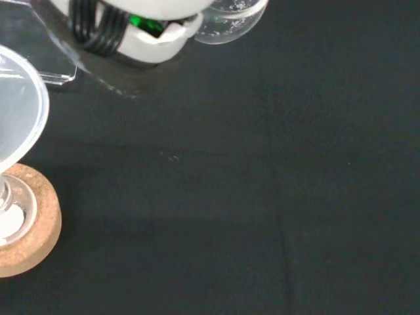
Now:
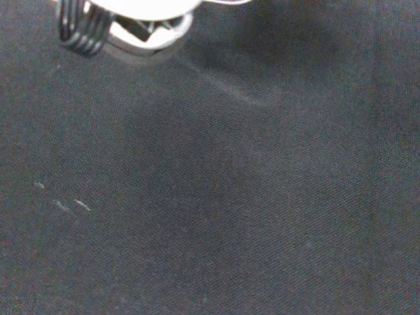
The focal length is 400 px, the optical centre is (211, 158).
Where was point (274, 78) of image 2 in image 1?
[232, 107]
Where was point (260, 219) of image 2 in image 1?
[237, 155]
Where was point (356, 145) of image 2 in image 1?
[265, 127]
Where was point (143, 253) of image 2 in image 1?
[201, 169]
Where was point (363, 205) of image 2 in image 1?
[270, 147]
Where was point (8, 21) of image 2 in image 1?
[134, 97]
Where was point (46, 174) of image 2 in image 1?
[162, 147]
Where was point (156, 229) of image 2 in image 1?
[203, 161]
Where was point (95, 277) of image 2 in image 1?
[187, 177]
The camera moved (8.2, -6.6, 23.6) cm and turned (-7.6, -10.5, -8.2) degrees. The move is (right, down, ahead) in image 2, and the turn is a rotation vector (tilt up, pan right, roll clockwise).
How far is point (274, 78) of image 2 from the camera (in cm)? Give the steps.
In image 1: (232, 107)
Lens distortion: small
With the camera's turn undone = (232, 107) rotated by (7.6, 10.5, 8.2) degrees = (320, 59)
Disparity in x = 320 - 274 = 46 px
Pixels from centre = 320 - 211 = 109 px
Depth = (focal length * move right - pixels from centre * move ahead) / disparity = (400 * 8.2 - 109 * 23.6) / 46 = (3280 - 2572.4) / 46 = 707.6 / 46 = 15.4 cm
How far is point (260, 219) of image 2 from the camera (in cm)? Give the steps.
In image 1: (237, 155)
Lens distortion: small
With the camera's turn undone = (237, 155) rotated by (7.6, 10.5, 8.2) degrees = (317, 110)
Disparity in y = 110 - 219 = -109 px
Pixels from centre = 110 - 158 = -48 px
Depth = (focal length * move down - pixels from centre * move ahead) / disparity = (400 * (-6.6) - (-48) * 23.6) / (-109) = (-2640 - (-1132.8)) / (-109) = -1507.2 / (-109) = 13.8 cm
